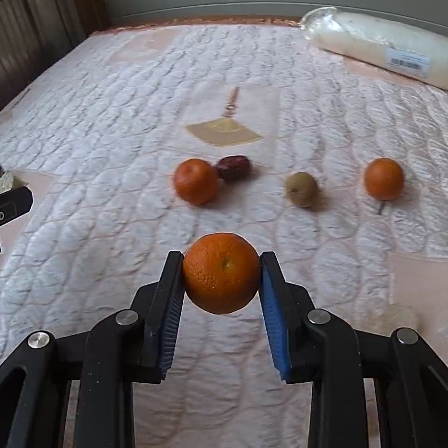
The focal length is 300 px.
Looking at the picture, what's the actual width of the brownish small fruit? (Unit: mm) Probably around 25 mm.
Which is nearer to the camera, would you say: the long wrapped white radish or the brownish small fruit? The closer one is the brownish small fruit.
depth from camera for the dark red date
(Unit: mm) It's roughly 229 mm from the lens.
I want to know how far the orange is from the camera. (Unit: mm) It's about 208 mm away.
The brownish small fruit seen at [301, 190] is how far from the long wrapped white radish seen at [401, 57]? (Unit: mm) That's roughly 255 mm.
